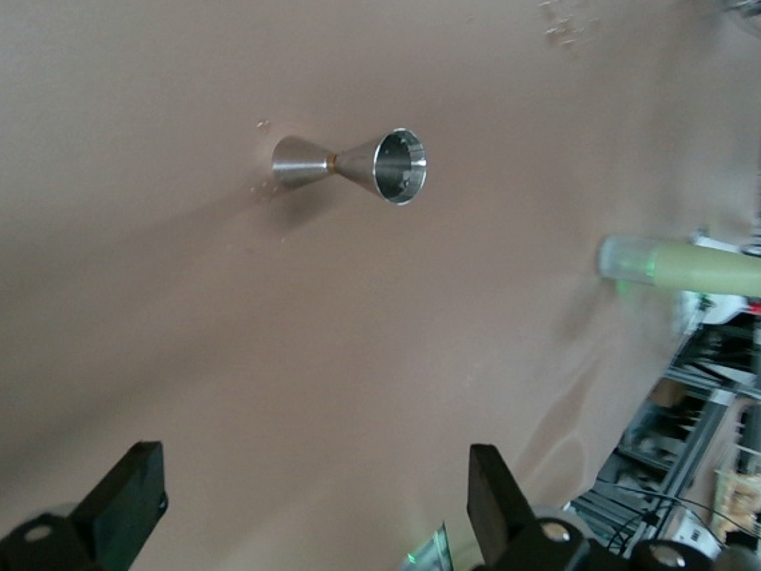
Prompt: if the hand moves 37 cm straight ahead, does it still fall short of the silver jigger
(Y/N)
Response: N

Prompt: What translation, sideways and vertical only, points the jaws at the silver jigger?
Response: right: 3.6 cm, up: 10.7 cm

